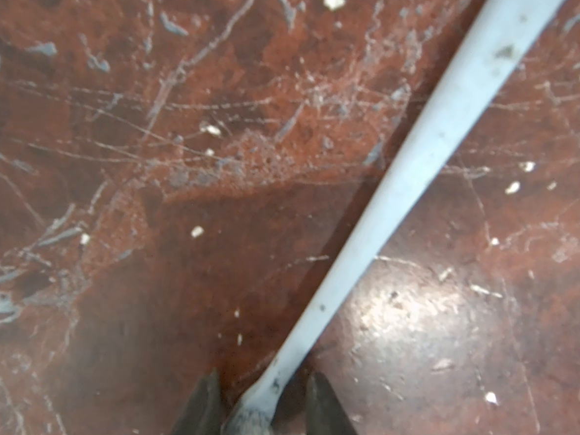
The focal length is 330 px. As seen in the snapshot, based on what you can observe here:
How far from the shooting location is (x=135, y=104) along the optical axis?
0.263 feet

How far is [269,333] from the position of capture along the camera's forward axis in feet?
0.316

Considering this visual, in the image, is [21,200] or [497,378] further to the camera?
[497,378]

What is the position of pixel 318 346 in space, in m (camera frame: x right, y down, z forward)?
(0.008, 0.035, 0.098)

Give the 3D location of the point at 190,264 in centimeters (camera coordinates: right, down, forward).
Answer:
(-2.8, 1.2, 9.0)

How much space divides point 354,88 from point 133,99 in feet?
0.184

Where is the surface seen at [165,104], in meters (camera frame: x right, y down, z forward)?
(-0.032, -0.027, 0.081)

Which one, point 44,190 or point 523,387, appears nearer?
point 44,190

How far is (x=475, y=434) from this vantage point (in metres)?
0.109

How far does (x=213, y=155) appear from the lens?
0.277 feet

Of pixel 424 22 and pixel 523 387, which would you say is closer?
pixel 424 22

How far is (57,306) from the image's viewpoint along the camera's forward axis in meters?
0.089

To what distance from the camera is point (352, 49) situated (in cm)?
8.2

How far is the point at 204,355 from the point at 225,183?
0.047 m

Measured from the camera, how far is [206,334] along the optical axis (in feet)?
0.311

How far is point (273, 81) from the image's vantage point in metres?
0.082

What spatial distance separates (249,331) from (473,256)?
0.065 metres

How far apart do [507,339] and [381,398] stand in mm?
39

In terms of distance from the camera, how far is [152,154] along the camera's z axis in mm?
83
